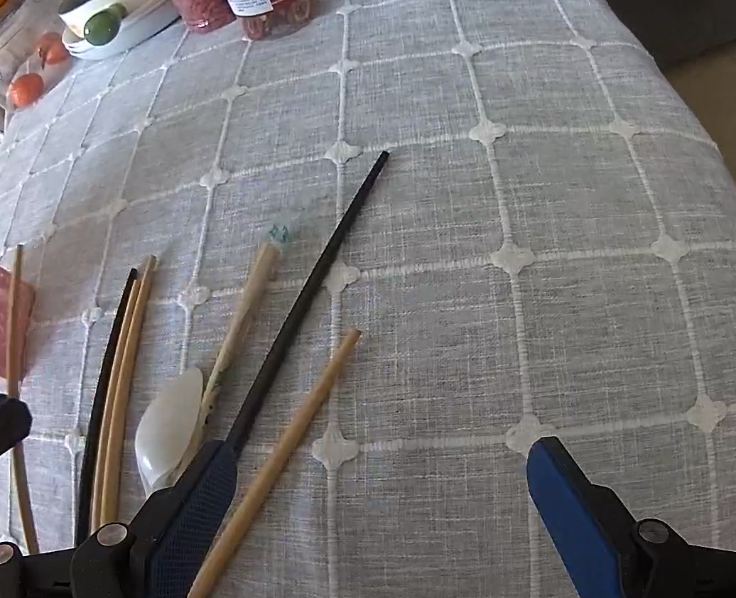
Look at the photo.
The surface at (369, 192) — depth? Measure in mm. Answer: 197 millimetres.
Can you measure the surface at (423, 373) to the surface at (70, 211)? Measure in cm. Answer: 26.2 centimetres.
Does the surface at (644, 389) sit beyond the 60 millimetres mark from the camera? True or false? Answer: True.
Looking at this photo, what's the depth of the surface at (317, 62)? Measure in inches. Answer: 9.6 inches.
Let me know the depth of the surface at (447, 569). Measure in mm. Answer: 130 millimetres.
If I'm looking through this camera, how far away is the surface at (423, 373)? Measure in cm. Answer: 16.0 centimetres.
